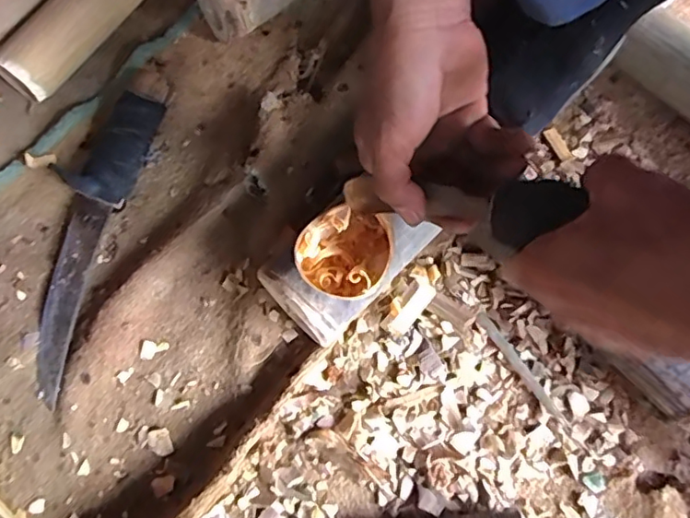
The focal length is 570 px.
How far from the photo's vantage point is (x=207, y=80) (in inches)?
20.98

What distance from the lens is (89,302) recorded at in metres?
0.468

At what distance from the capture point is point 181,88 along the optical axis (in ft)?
1.729

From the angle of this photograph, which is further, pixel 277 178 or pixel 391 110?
pixel 277 178

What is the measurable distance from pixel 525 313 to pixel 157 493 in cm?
32.4

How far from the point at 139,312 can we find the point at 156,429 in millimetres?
94

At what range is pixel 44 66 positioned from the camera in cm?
47.8

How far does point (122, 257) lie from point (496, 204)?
12.45 inches

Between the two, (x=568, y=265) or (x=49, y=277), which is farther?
(x=49, y=277)

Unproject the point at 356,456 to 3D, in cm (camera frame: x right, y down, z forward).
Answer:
(0.7, 14.8, 43.6)

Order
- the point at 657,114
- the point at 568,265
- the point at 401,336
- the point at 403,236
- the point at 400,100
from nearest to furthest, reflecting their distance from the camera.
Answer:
the point at 568,265
the point at 400,100
the point at 403,236
the point at 401,336
the point at 657,114

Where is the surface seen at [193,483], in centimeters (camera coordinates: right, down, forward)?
(-11.7, 17.2, 43.3)

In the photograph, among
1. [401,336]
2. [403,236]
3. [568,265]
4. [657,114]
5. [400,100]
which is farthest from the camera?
[657,114]

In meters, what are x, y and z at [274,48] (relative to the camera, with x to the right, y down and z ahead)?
(-0.070, -0.204, 0.546)

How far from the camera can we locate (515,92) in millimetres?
435

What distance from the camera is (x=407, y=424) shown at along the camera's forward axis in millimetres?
456

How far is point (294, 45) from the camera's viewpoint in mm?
546

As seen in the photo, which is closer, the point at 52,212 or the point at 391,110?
the point at 391,110

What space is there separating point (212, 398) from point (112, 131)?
246 mm

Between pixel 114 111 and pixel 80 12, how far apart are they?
9.7cm

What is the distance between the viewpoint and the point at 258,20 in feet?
1.698

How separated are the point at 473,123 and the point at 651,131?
25.3 centimetres

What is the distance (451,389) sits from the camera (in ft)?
1.536
